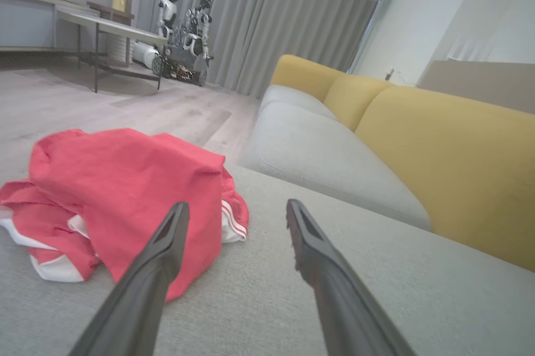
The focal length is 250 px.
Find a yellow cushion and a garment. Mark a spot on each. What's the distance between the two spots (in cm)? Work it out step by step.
Yellow cushion: at (470, 151), depth: about 68.2 cm
Garment: at (84, 212), depth: about 22.5 cm
Gap across the image: about 82.4 cm
Depth gap = 68.2 - 22.5 = 45.7 cm
Total distance = sqrt(gap across the image^2 + depth gap^2) = sqrt(82.4^2 + 45.7^2) = 94.2 cm
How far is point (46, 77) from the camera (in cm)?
175.3
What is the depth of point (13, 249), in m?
0.220
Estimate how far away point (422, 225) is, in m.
0.670
